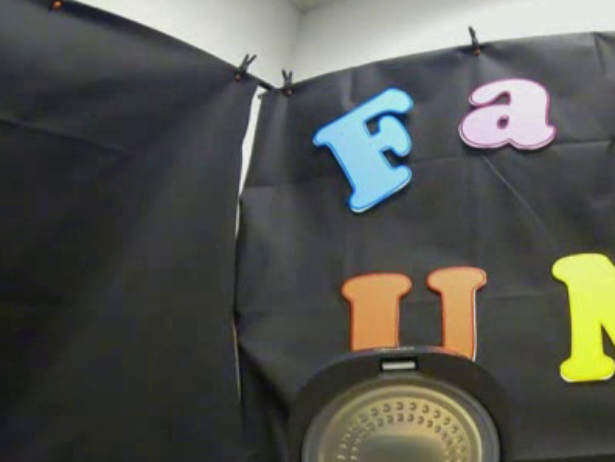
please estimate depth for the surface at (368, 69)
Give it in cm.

Looks like 127.9 centimeters.

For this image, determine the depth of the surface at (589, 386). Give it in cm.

72.5 centimeters from the camera.

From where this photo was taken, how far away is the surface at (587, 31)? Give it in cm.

The camera is 106.9 centimeters from the surface at (587, 31).

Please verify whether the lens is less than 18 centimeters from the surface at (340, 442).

no

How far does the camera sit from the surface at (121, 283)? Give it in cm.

About 96.1 centimeters.

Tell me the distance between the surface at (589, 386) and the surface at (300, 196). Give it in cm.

approx 79.1 centimeters

